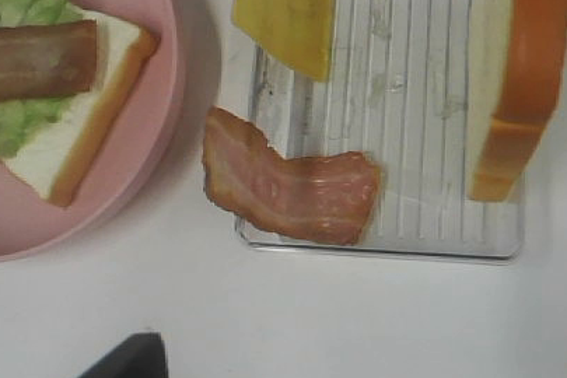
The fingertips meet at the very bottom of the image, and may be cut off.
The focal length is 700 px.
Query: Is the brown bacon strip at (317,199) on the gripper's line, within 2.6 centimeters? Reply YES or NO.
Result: NO
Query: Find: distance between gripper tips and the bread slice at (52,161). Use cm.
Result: The gap from the gripper tips to the bread slice at (52,161) is around 30.4 centimeters.
